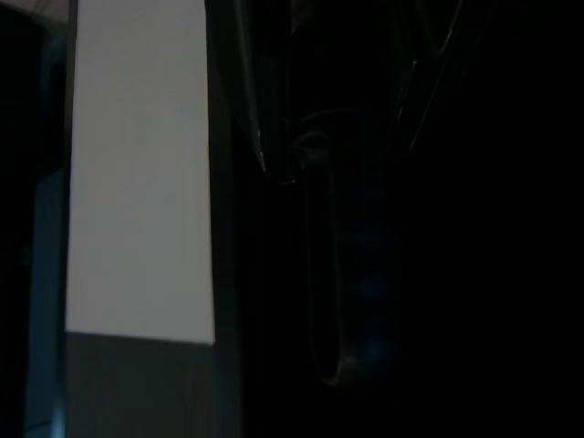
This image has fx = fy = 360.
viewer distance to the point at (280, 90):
6.8 centimetres
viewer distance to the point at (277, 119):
7.3 centimetres
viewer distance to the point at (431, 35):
6.2 centimetres
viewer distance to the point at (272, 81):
6.6 centimetres
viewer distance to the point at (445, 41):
6.2 centimetres
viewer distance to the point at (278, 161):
7.7 centimetres
